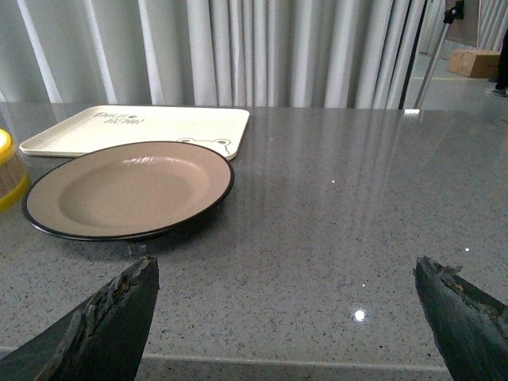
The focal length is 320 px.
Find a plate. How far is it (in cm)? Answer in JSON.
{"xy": [135, 190], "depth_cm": 39.4}
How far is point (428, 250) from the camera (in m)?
0.327
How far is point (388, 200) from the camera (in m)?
0.413
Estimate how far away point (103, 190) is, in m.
0.387
